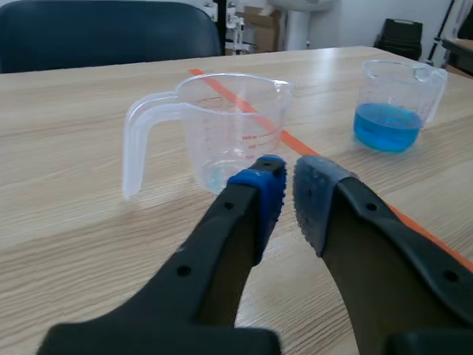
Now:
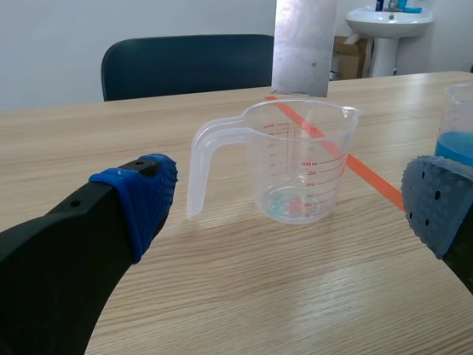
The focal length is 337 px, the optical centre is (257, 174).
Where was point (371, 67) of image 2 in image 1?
[285, 40]
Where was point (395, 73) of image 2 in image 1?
[308, 46]
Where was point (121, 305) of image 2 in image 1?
[65, 294]
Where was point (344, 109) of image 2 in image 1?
[276, 83]
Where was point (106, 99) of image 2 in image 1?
[1, 71]
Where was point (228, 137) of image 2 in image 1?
[165, 114]
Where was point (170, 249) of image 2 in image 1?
[109, 232]
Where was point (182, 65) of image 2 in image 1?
[92, 33]
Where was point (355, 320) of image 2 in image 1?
[299, 277]
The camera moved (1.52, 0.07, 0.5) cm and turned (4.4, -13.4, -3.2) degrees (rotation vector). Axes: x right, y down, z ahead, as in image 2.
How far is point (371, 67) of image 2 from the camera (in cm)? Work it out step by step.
Same point in image 1: (285, 40)
Lens distortion: small
Corrected for the turn = (285, 40) rotated by (-4.4, 13.4, 3.2) degrees = (373, 67)
Shift in x = 373 − 371 = 2 px, too small to triangulate
Depth ≈ 265.4 cm
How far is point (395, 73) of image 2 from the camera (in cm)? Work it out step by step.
Same point in image 1: (308, 46)
Lens distortion: small
Corrected for the turn = (308, 46) rotated by (-4.4, 13.4, 3.2) degrees = (398, 73)
Shift in x = 398 − 395 = 3 px, too small to triangulate
Depth ≈ 273.0 cm
